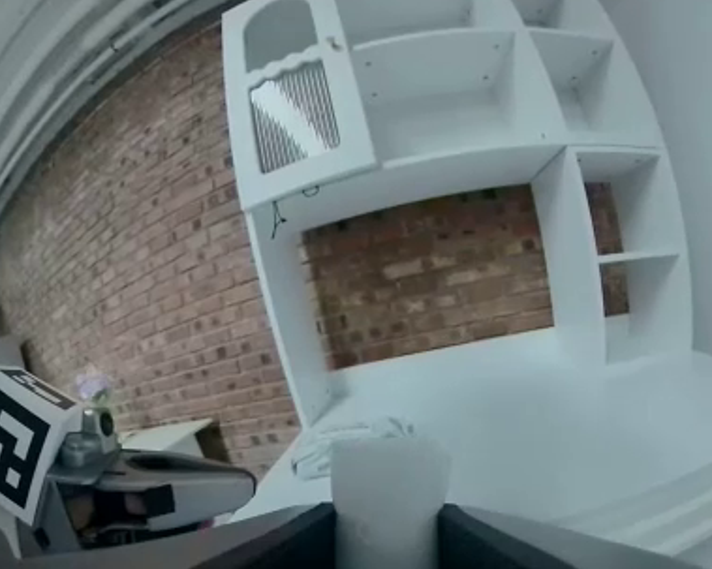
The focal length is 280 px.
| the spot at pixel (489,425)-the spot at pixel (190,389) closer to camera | spot at pixel (489,425) |
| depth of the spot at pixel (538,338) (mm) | 692 |
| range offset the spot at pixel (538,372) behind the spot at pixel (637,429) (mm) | 319 |
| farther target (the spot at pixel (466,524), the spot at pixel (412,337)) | spot at pixel (412,337) |
